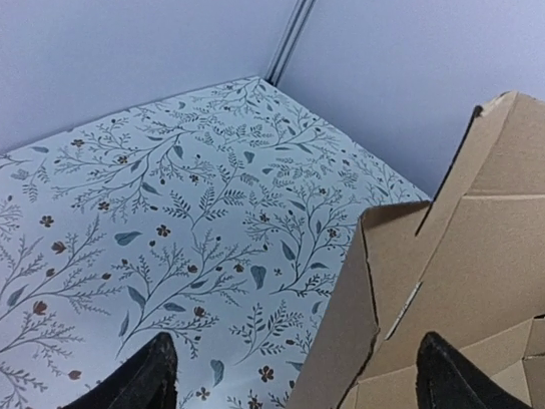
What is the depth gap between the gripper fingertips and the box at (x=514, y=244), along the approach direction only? About 3.7 inches.
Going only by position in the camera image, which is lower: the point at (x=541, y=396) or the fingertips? The point at (x=541, y=396).
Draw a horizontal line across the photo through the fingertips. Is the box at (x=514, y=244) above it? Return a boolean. True.
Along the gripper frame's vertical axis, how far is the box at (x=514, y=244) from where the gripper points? 1.3 inches down.
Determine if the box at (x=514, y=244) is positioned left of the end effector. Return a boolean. false
